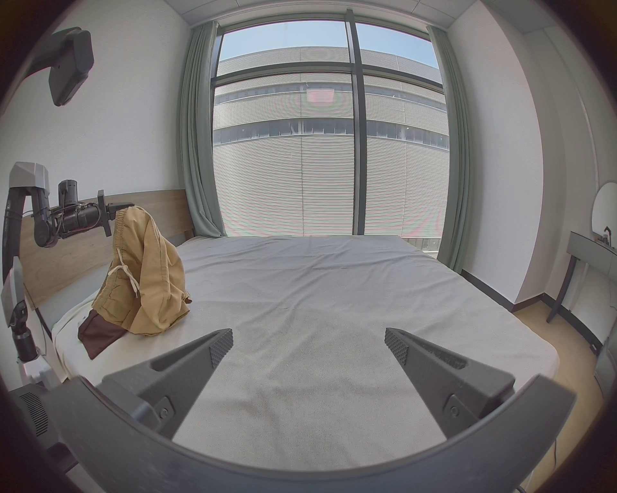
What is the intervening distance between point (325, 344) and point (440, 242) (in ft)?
5.748

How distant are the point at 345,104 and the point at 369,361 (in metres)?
1.851

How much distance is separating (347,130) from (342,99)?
33.2 centimetres

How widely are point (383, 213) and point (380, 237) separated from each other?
0.226 metres

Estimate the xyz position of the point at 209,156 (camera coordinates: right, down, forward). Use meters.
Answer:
(-0.871, -0.797, 1.229)

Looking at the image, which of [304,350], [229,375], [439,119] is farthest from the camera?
[439,119]

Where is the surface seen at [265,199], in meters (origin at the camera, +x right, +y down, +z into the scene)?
(-0.394, -0.436, 1.481)

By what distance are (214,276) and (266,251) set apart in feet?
1.318

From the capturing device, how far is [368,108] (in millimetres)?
1158

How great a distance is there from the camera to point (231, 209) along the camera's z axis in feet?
4.882

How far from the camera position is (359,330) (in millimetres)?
421

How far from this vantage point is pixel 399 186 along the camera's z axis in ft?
4.397

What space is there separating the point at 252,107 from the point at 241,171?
0.635 m

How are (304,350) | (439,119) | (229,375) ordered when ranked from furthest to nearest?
(439,119)
(304,350)
(229,375)

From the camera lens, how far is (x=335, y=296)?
0.592m

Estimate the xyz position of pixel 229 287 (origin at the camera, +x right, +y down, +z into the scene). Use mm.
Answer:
(-328, 171, 648)

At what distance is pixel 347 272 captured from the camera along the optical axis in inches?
30.17

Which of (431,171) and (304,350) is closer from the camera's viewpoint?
(304,350)

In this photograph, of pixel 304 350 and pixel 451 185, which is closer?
pixel 304 350

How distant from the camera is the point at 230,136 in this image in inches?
51.13

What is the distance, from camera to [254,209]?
1.502 m

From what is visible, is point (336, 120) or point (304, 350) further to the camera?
point (336, 120)

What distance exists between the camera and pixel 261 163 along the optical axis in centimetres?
138.8
